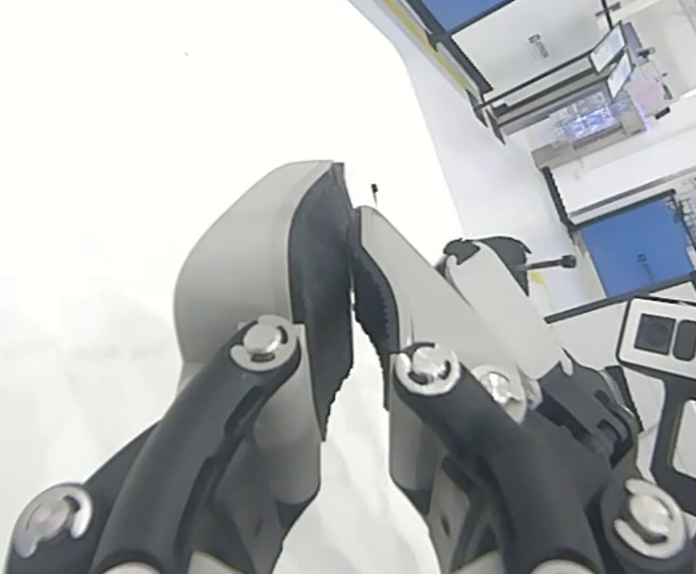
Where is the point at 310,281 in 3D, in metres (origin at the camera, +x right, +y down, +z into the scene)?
(-0.007, -0.001, 0.112)

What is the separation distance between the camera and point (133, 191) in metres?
0.269

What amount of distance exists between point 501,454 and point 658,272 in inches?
171.87

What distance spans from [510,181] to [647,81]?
3.926ft

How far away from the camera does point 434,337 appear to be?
10.3cm

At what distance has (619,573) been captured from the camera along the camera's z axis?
0.241ft

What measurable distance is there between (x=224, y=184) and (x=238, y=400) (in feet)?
0.856

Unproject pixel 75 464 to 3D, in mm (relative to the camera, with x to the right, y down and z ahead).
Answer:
(-91, 57, 208)

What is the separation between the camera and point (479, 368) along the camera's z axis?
97 mm

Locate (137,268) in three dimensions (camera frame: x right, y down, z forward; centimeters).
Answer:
(-9.1, -0.9, 25.8)

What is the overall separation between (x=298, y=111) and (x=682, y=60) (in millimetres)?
4595

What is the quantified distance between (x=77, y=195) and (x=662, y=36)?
4.868m

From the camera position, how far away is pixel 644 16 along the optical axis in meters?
4.097

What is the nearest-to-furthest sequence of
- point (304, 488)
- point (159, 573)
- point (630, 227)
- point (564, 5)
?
point (159, 573)
point (304, 488)
point (564, 5)
point (630, 227)

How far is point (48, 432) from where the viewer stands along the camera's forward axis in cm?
20.3

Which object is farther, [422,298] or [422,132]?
[422,132]

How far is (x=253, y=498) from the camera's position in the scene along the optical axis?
9.4cm

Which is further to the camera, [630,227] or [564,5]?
[630,227]

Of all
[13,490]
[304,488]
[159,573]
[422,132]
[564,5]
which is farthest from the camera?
[564,5]

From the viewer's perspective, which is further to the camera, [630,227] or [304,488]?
[630,227]

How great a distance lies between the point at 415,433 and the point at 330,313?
35mm

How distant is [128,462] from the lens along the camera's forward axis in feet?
0.292

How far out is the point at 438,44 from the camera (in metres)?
3.279
